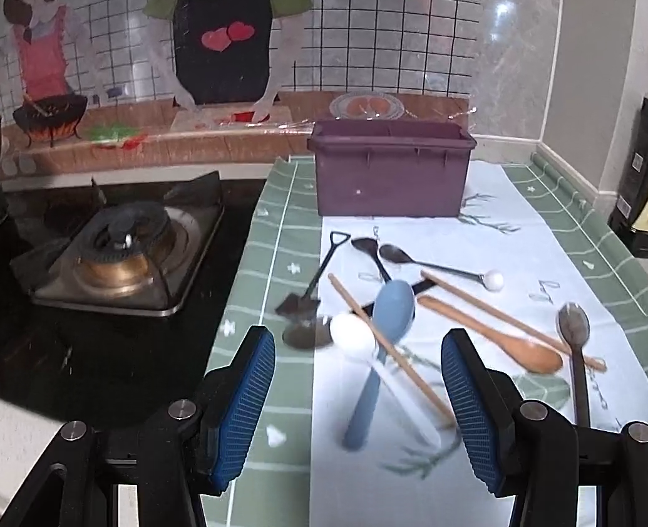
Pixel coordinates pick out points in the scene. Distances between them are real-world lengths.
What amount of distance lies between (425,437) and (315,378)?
0.309ft

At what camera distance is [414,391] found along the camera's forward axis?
0.908 feet

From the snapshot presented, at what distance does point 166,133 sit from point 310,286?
42.4 cm

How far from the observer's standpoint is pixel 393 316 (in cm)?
32.2

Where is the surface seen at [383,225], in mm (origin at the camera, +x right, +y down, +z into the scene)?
(72, -45, 461)

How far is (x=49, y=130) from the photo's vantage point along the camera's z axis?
0.60m

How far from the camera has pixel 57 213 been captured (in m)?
0.50

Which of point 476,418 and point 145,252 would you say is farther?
point 145,252

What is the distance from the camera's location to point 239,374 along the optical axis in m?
0.09

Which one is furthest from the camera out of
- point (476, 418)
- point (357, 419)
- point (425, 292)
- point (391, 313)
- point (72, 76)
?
point (72, 76)

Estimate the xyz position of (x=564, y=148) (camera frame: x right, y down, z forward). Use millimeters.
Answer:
(383, -179, 509)

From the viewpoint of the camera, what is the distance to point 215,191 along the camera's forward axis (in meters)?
0.47

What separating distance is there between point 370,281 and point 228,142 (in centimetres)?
37.2

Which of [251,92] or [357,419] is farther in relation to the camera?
[251,92]

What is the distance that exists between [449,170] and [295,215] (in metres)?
0.20

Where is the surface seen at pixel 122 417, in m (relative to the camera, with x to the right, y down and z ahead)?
(-0.155, 0.119, 0.249)

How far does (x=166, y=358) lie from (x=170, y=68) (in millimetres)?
478

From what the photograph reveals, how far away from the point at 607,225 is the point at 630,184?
2.56 inches

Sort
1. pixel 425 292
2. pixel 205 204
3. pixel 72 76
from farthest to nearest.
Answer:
pixel 72 76, pixel 205 204, pixel 425 292

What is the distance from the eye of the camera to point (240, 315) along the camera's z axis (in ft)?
1.10

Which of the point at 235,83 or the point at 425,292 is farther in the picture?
the point at 235,83

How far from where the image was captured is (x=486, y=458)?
0.07m

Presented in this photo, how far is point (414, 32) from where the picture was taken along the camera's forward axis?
495 millimetres
